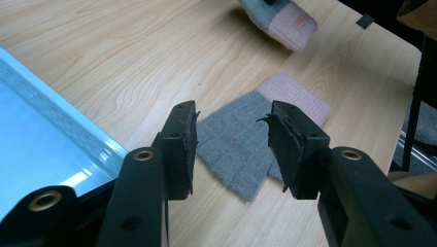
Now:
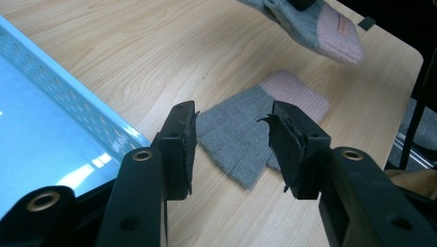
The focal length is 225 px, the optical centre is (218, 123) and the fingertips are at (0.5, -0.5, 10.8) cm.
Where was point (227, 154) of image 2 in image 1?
[226, 165]
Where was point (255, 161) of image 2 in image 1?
[255, 171]
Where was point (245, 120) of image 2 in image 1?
[244, 128]
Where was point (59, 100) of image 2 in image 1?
[46, 114]
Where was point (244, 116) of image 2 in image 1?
[243, 124]
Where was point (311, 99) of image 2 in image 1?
[312, 103]
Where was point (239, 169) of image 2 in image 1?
[239, 180]
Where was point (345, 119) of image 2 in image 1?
[347, 123]
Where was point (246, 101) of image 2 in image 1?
[244, 107]
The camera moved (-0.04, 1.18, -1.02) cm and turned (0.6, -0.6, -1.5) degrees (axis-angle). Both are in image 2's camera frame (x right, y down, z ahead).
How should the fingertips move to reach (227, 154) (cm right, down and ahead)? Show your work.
Match in image 1: (226, 165)
Lens distortion: small
Without the rotation = (226, 165) rotated by (-0.6, 0.6, 1.5) degrees = (227, 168)
Parallax in y = 168 − 154 = 14 px
Pixels from centre = 168 − 123 = 45 px
Depth = (focal length × move down − pixels from centre × move ahead) ÷ parallax = (225 × 1.18 − 45 × (-1.02)) ÷ 14 = (265.5 − (-45.9)) ÷ 14 = 311.4 ÷ 14 = 22.2 cm
Right of the camera = (x − centre x) × depth ÷ focal length = (227 − 218) × 22.2 ÷ 225 = 0.9 cm
Down from the camera = (y − centre y) × depth ÷ focal length = (154 − 123) × 22.2 ÷ 225 = 3.1 cm
From the fingertips = (right, down, depth) − fingertips = (0.9, 3.1, 22.2) − (0.5, -0.5, 10.8) = (0.4, 3.6, 11.4) cm
Is that point where the fingertips would close? no
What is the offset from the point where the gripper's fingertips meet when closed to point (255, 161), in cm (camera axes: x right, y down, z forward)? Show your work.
Match in image 1: (255, 171)
Lens distortion: small
Without the rotation = (255, 171) rotated by (-0.6, 0.6, 1.5) degrees = (256, 175)
Parallax in y = 175 − 161 = 14 px
Pixels from centre = 175 − 123 = 52 px
Depth = (focal length × move down − pixels from centre × move ahead) ÷ parallax = (225 × 1.18 − 52 × (-1.02)) ÷ 14 = (265.5 − (-53.04)) ÷ 14 = 318.54 ÷ 14 = 22.8 cm
Right of the camera = (x − centre x) × depth ÷ focal length = (255 − 218) × 22.8 ÷ 225 = 3.7 cm
Down from the camera = (y − centre y) × depth ÷ focal length = (161 − 123) × 22.8 ÷ 225 = 3.9 cm
From the fingertips = (right, down, depth) − fingertips = (3.7, 3.9, 22.8) − (0.5, -0.5, 10.8) = (3.2, 4.4, 12.0) cm
Is that point where the fingertips would close? no
